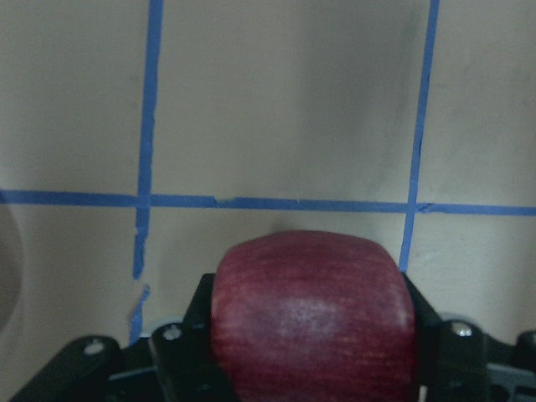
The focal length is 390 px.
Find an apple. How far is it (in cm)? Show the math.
Location: (313, 317)
Opposite edges: (211, 316), (414, 316)
Apparent size = 414 - 211 = 203 px
Real size ~ 6.2 cm
Depth = focal length * real size / apparent size = 390 * 6.2 / 203 = 11.9 cm
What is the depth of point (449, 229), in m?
0.392
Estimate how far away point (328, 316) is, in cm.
11.3
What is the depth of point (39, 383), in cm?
8.8
